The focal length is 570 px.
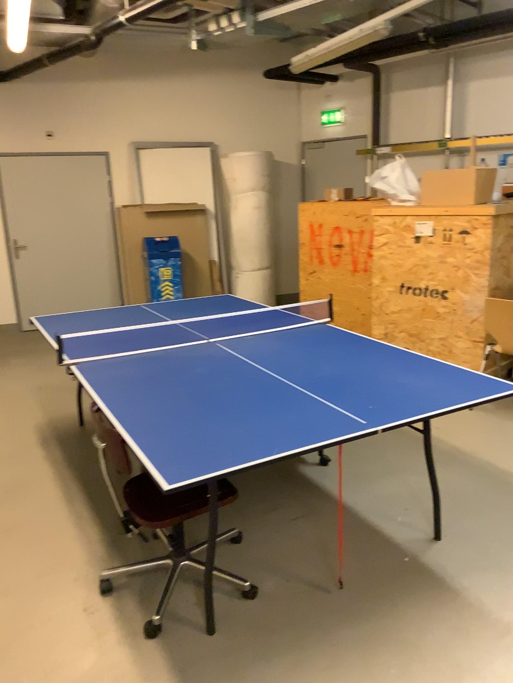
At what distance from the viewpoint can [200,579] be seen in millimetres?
2207

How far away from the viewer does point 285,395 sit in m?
2.28

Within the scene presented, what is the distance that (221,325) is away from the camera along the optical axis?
3299mm

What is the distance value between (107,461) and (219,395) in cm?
110

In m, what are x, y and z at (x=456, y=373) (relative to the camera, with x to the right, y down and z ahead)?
(0.89, 0.17, 2.50)

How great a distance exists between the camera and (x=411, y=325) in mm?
4590

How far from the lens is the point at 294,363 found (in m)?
2.68

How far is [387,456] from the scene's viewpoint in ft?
10.9

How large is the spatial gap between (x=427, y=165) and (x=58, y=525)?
357 cm

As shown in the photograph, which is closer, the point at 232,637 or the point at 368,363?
the point at 232,637

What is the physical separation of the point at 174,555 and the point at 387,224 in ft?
10.6

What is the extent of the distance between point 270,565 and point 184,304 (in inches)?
83.9

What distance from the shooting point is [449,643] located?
197 cm

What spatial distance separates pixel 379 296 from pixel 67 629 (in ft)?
11.6

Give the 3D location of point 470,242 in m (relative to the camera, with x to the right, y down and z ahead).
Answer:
(1.54, -0.66, 4.08)

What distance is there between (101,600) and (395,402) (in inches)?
54.6

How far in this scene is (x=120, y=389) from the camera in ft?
7.72

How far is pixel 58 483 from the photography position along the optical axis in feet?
10.3

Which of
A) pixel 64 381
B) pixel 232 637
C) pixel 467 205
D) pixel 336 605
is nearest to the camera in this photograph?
pixel 232 637

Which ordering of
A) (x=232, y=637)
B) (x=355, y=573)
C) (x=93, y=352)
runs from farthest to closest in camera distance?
(x=93, y=352), (x=355, y=573), (x=232, y=637)

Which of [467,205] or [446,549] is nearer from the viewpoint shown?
[446,549]

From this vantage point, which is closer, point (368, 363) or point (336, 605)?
point (336, 605)

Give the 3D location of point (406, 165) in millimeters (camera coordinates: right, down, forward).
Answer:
(1176, -1317, 4426)
